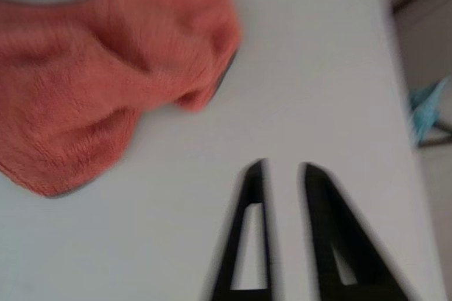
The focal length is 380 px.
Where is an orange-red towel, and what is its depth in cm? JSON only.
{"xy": [98, 58], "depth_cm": 20.4}
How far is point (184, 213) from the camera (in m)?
0.269
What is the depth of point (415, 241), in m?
0.312
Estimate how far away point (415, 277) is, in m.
0.312
